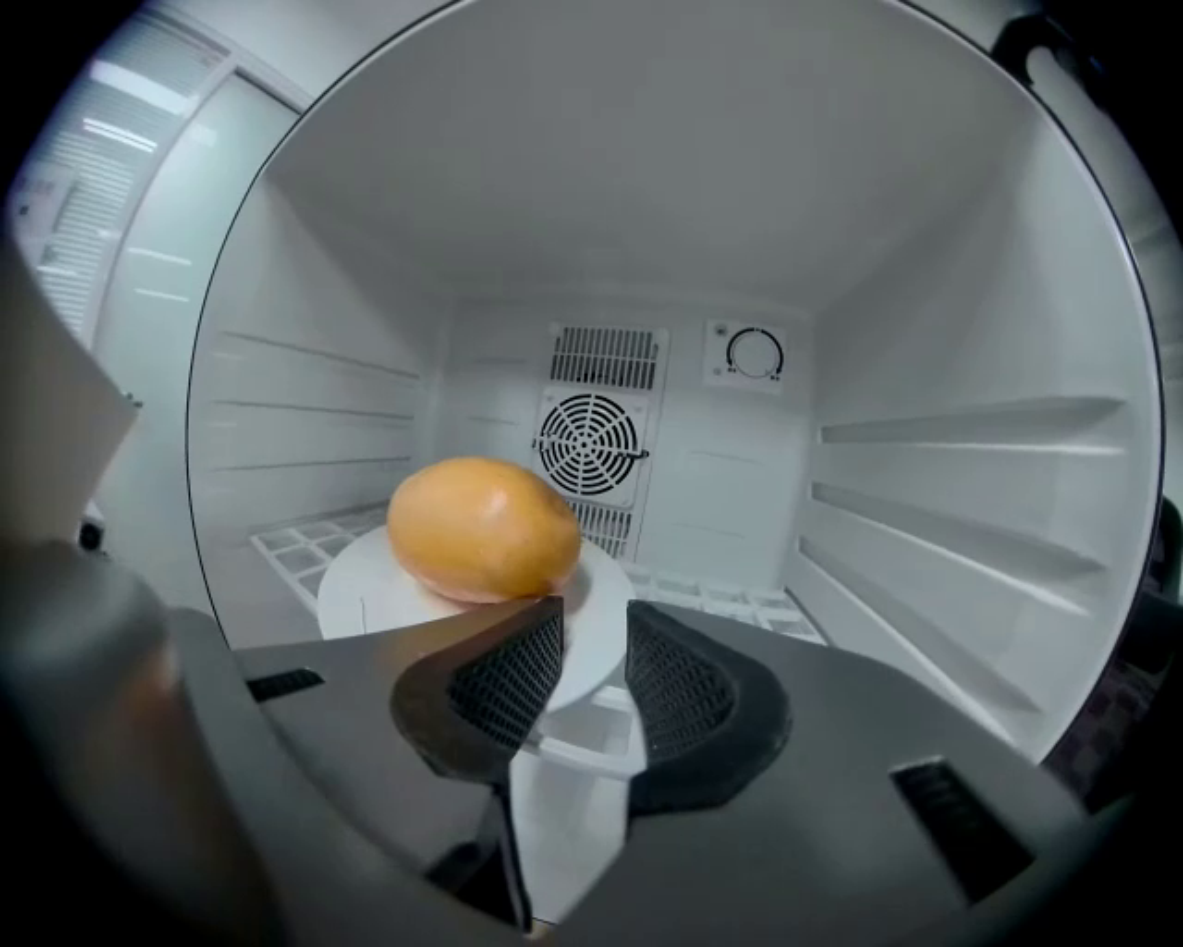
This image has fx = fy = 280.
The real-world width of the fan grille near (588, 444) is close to 0.08 metres.
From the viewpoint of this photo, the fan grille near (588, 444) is 0.21 metres away.
